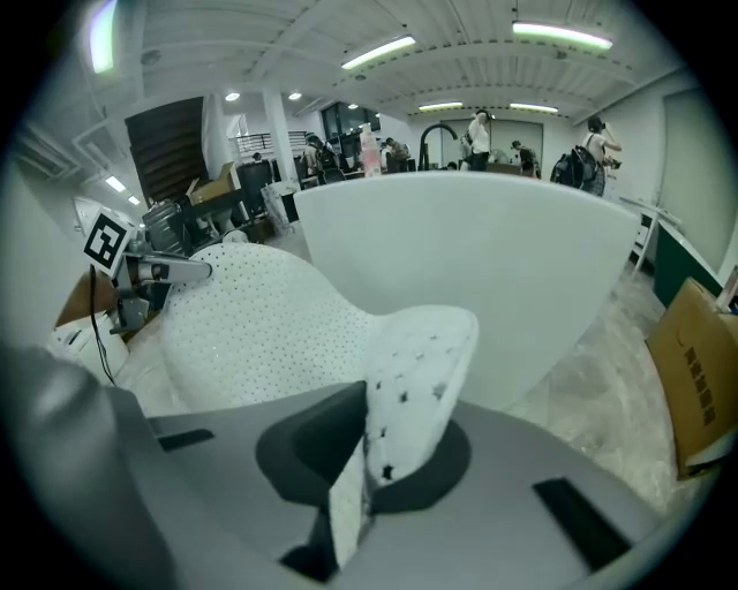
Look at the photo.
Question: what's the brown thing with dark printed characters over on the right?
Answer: It's a cardboard box.

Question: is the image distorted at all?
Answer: Yes, it has strong fisheye curvature with dark corners.

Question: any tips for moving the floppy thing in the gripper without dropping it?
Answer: Keep a firm pinch on the edge and move slowly, since it bends and swings.

Question: how far away is the bathtub at (497, 265) from the camera in this shot
Answer: It's 0.7 feet away.

